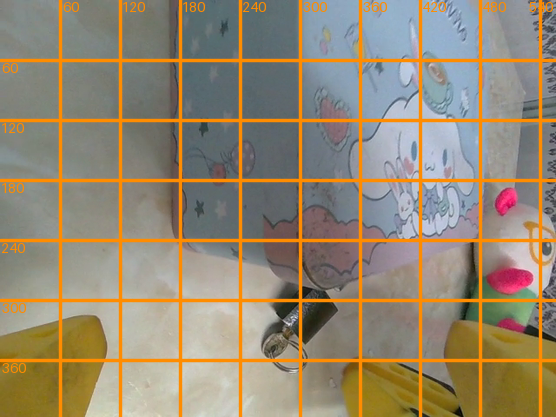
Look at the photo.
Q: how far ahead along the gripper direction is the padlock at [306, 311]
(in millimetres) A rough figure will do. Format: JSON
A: {"estimate_mm": 78}
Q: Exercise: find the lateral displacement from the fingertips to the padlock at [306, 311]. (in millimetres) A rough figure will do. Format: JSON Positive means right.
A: {"right_mm": 18}
